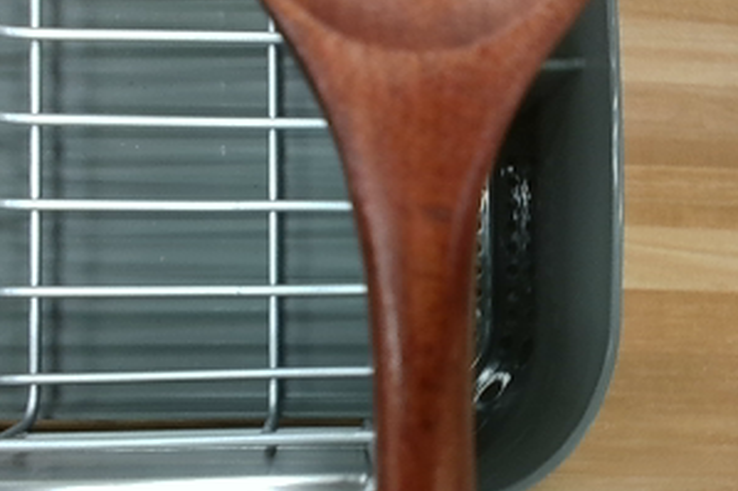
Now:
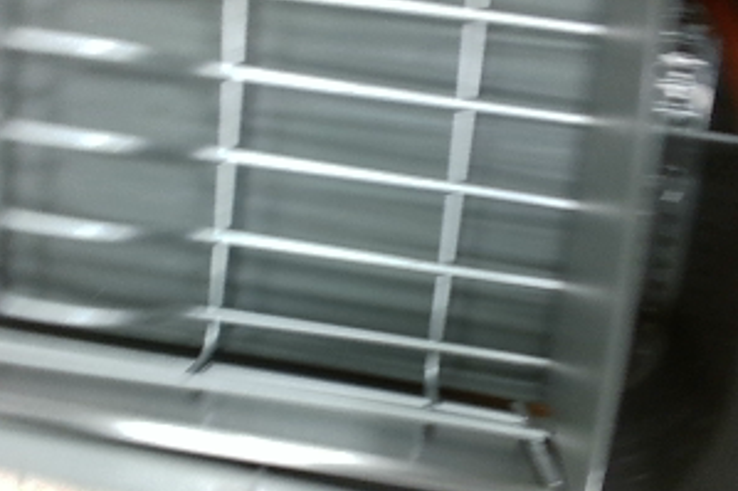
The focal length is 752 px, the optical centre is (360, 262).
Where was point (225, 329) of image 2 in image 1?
[51, 396]
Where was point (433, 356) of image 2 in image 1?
[271, 384]
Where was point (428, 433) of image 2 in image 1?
[256, 448]
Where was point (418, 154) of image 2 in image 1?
[232, 183]
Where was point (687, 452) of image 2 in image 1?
[511, 412]
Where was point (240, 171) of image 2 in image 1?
[56, 226]
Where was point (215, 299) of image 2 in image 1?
[36, 363]
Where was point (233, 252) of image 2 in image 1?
[53, 313]
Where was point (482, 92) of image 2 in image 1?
[285, 116]
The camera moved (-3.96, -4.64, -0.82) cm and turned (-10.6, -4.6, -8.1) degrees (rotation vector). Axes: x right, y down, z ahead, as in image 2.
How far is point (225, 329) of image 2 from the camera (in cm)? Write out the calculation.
Same point in image 1: (51, 396)
Lens distortion: small
Without the rotation = (51, 396) rotated by (10.6, 4.6, 8.1) degrees = (117, 215)
Disparity in y = 215 - 329 = -114 px
Pixels from centre = 215 - 262 = -47 px
Depth = (focal length · move down - pixels from centre · move ahead) / disparity = (752 · (-4.64) - (-47) · (-0.82)) / (-114) = (-3489.28 - 38.54) / (-114) = -3527.82 / (-114) = 30.9 cm
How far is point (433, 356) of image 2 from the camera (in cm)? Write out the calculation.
Same point in image 1: (271, 384)
Lens distortion: small
Without the rotation = (271, 384) rotated by (10.6, 4.6, 8.1) degrees = (326, 235)
Disparity in y = 235 - 356 = -121 px
Pixels from centre = 235 - 262 = -27 px
Depth = (focal length · move down - pixels from centre · move ahead) / disparity = (752 · (-4.64) - (-27) · (-0.82)) / (-121) = (-3489.28 - 22.14) / (-121) = -3511.42 / (-121) = 29.0 cm
